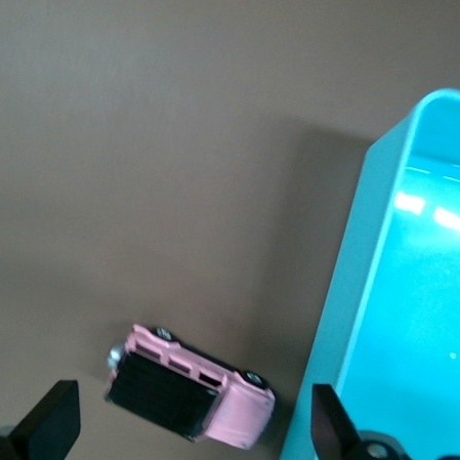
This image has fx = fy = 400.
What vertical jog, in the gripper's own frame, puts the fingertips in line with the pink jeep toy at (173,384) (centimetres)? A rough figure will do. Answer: Down: 5 cm.
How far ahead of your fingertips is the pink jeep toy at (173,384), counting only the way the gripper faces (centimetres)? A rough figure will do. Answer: 12 cm.
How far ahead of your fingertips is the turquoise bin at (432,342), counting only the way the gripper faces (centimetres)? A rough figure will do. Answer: 15 cm.
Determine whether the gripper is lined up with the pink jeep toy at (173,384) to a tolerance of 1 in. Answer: No.
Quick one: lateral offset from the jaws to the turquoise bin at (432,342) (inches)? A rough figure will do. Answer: Right: 7 in.
